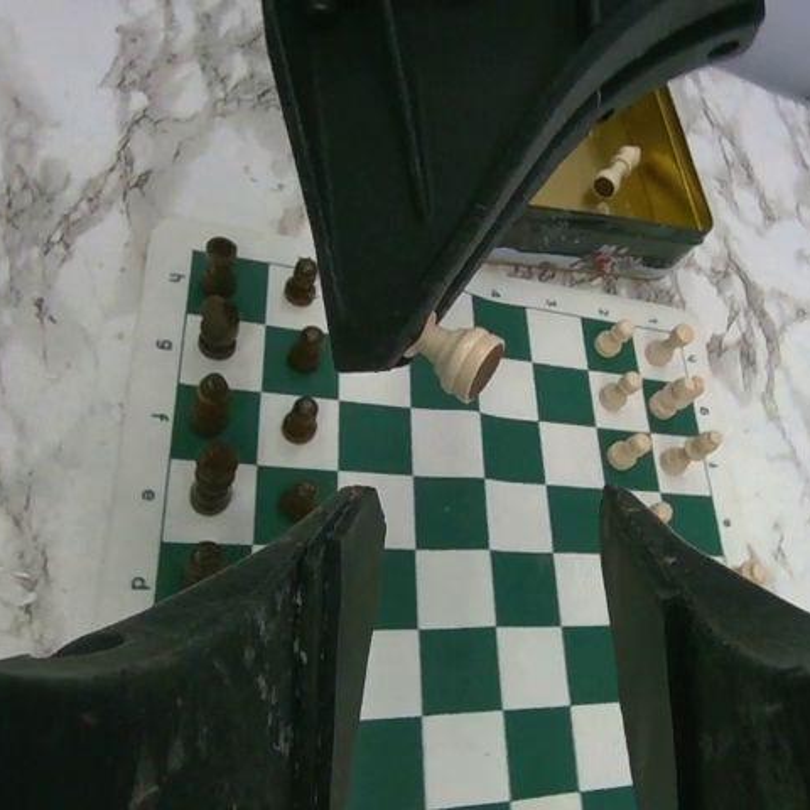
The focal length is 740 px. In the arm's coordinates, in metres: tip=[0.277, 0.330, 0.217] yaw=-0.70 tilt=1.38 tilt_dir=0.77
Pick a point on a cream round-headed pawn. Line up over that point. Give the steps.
Cream round-headed pawn: at (463, 353)
Going straight down, the gripper lands at: (295, 654)
Gap right in the image ≈ -0.006 m (as if seen from straight overhead; perspective puts the point's pixel right of the landing spot)
Gap up in the image ≈ 0.034 m
Image right, in the arm's axes = (cos(yaw), sin(yaw)) = (cos(-0.70), sin(-0.70)) = (0.765, -0.644)
Image up, in the arm's axes = (-sin(yaw), cos(yaw)) = (0.644, 0.765)
Move = gap right · image right + gap up · image up = -0.006 · (0.765, -0.644) + 0.034 · (0.644, 0.765) = (0.017, 0.030) m
Goal = tip + move = (0.277, 0.330) + (0.017, 0.030) = (0.294, 0.360) m
Distance to move = √(0.017² + 0.030²) = 0.034 m
Lined up already (within 0.02 m)? 0.034 ≥ 0.02, so no
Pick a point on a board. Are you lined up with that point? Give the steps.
Board: at (491, 726)
Going straight down, the gripper lands at: (295, 654)
Gap right in the image ≈ 0.089 m
Gap up in the image ≈ -0.027 m
Image right, in the arm's axes = (cos(yaw), sin(yaw)) = (cos(-0.70), sin(-0.70)) = (0.765, -0.644)
Image up, in the arm's axes = (-sin(yaw), cos(yaw)) = (0.644, 0.765)
Move = gap right · image right + gap up · image up = 0.089 · (0.765, -0.644) + (-0.027) · (0.644, 0.765) = (0.051, -0.078) m
Goal = tip + move = (0.277, 0.330) + (0.051, -0.078) = (0.328, 0.252) m
Distance to move = √(0.051² + (-0.078)²) = 0.093 m
Lined up (within 0.02 m)? 0.093 ≥ 0.02, so no
